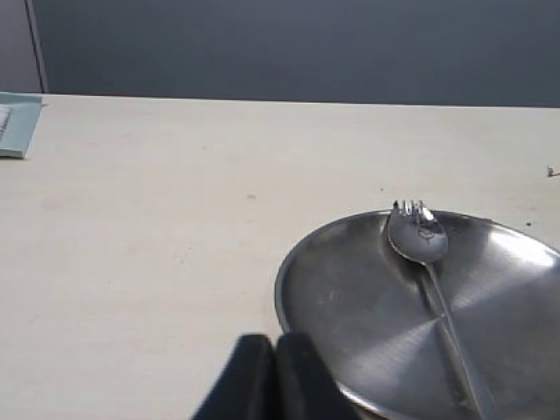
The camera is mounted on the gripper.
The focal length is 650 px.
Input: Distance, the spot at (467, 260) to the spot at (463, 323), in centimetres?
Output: 6.2 cm
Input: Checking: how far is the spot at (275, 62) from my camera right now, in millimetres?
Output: 1019 mm
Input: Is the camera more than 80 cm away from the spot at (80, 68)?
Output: yes
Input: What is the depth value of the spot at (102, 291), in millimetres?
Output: 421 mm
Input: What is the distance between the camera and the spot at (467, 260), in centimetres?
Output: 45.2 cm
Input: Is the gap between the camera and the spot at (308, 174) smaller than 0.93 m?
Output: yes
